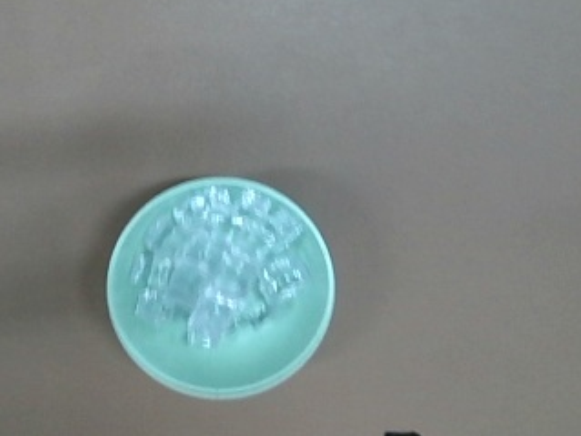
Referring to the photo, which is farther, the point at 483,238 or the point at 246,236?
the point at 483,238

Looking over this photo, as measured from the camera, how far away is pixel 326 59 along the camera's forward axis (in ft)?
1.467

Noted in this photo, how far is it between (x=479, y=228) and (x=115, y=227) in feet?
0.790

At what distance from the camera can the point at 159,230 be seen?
0.425 meters

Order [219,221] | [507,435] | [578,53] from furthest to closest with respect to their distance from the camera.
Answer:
[507,435] > [578,53] > [219,221]

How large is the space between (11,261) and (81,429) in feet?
0.419

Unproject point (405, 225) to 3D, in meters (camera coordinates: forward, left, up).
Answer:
(0.475, -0.074, -0.004)

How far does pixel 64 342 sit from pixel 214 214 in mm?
142

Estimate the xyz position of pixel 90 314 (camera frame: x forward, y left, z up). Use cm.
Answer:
(46.6, 13.5, -6.5)

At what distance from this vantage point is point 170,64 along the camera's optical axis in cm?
43.8

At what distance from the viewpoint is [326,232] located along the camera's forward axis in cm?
47.1

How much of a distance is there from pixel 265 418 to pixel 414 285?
138 mm

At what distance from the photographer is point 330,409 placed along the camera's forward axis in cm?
49.8

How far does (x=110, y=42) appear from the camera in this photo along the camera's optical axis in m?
0.431

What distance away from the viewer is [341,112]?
1.493 feet

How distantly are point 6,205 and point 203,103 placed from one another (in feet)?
0.476

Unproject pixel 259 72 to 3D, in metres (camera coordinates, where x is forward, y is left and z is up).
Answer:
(0.444, 0.020, 0.092)

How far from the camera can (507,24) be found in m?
0.455

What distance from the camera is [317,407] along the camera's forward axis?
1.630 feet

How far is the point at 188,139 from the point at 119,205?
0.205 feet

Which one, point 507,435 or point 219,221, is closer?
point 219,221

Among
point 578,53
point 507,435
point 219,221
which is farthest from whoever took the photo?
point 507,435

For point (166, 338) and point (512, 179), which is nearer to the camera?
point (166, 338)
